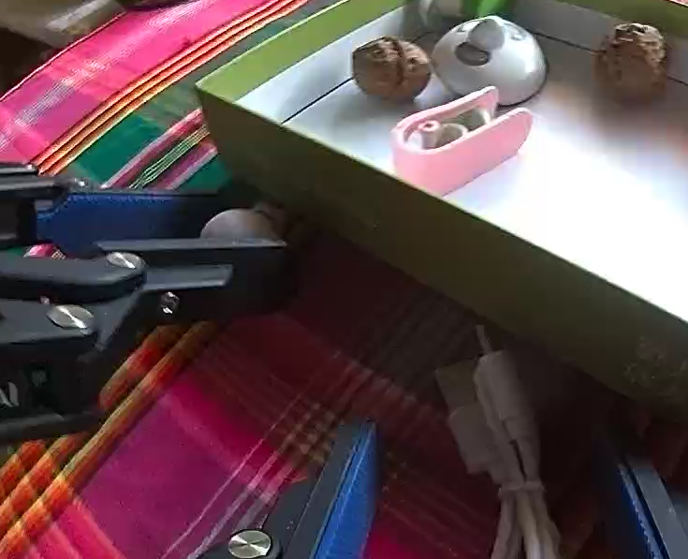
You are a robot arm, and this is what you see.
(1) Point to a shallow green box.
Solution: 489,258
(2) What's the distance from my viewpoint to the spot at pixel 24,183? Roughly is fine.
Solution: Roughly 6 inches.
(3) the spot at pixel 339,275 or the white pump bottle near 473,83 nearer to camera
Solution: This photo doesn't show any white pump bottle.
